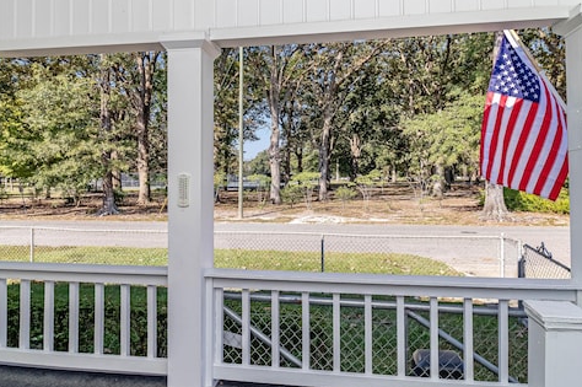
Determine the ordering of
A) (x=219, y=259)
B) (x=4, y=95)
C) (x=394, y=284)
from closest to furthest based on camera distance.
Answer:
(x=394, y=284), (x=219, y=259), (x=4, y=95)

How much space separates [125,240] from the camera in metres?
8.67

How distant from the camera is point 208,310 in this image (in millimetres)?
2611

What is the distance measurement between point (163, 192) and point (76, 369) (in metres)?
9.49

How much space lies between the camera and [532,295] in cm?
243

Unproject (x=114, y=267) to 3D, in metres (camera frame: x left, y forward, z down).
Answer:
(1.10, 2.69, 0.46)

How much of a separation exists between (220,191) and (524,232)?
709 cm

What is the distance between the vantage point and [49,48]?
2614 millimetres

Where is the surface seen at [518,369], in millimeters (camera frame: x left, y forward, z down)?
(-1833, 3730, 1413)

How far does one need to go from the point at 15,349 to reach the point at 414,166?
10740 millimetres

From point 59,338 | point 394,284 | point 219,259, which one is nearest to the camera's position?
point 394,284

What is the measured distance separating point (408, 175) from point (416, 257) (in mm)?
5109

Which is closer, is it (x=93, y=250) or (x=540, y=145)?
(x=540, y=145)

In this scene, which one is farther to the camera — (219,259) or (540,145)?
(219,259)

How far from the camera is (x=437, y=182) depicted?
1176cm

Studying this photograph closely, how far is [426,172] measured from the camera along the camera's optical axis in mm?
11935

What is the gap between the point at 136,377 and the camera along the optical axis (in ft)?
9.04

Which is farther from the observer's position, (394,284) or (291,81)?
(291,81)

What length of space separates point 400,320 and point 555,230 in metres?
8.39

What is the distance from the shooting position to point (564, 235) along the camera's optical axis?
908 centimetres

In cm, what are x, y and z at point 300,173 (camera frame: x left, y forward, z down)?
(-25, 1229, -56)

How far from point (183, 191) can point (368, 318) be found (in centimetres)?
129

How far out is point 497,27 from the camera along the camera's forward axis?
2.39 metres
